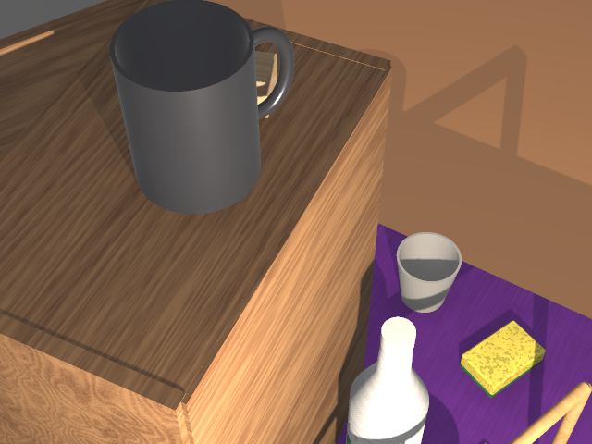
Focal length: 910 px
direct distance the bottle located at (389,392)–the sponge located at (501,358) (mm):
302
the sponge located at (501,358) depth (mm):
1078
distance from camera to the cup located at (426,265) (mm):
1169
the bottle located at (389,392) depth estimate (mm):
822
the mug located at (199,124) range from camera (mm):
545
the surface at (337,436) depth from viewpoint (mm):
1028
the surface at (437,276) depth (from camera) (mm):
1171
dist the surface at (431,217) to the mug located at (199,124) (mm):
1541
